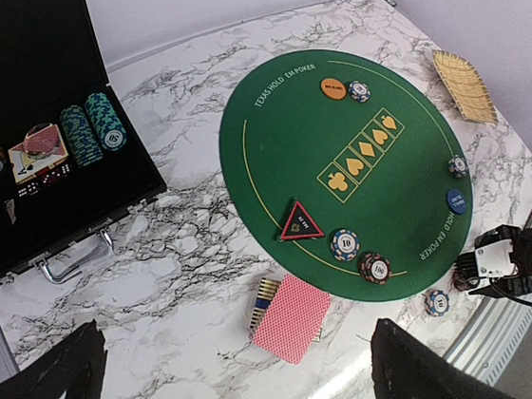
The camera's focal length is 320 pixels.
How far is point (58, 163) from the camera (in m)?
0.412
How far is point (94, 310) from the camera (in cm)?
35.5
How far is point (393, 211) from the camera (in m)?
0.458
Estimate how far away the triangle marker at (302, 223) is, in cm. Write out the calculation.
Physical size ≈ 4.6 cm
Edge pixels: (302, 205), (302, 238)
Apparent size = 238 - 205 = 33 px
Depth = focal length · physical size / apparent size = 320 · 4.6 / 33 = 44.6 cm
